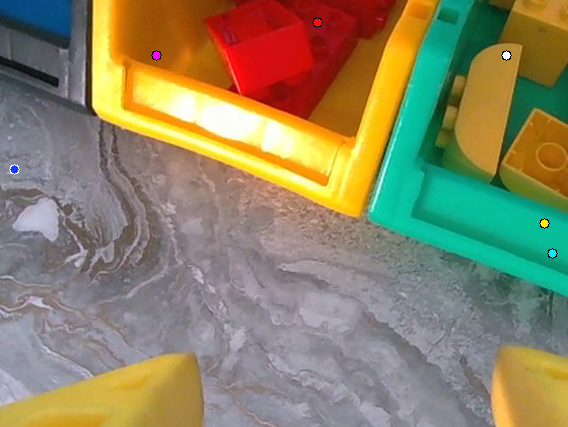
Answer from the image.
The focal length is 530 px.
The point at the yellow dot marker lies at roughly 17.1 cm from the camera.
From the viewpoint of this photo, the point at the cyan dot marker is 17.4 cm away.
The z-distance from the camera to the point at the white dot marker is 20.6 cm.
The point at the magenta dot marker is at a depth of 23.3 cm.
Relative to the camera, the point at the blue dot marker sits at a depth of 25.7 cm.
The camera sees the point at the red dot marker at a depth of 24.0 cm.
